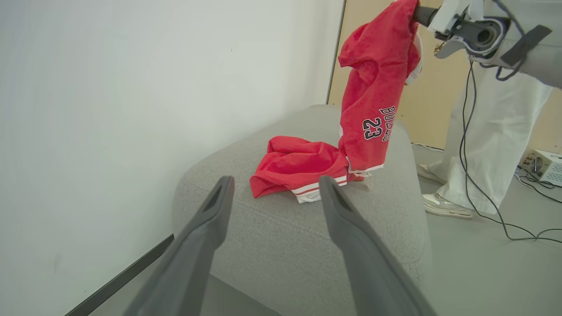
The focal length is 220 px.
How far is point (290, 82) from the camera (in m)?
1.08
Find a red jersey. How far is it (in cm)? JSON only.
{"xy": [373, 88], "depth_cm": 30.8}
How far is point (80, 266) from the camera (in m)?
0.44
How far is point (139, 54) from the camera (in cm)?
42.9
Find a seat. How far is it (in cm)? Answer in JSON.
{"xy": [272, 237], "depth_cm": 38.0}
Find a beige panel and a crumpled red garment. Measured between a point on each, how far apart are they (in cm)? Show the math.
Beige panel: at (432, 96), depth ≈ 139.1 cm
Crumpled red garment: at (298, 164), depth ≈ 39.5 cm
Difference in the image plane ≈ 104.4 cm
Depth difference = 139.1 − 39.5 = 99.6 cm
Total distance = √(difference in the image plane² + depth difference²) = √(104.4² + 99.6²) = 144.3 cm
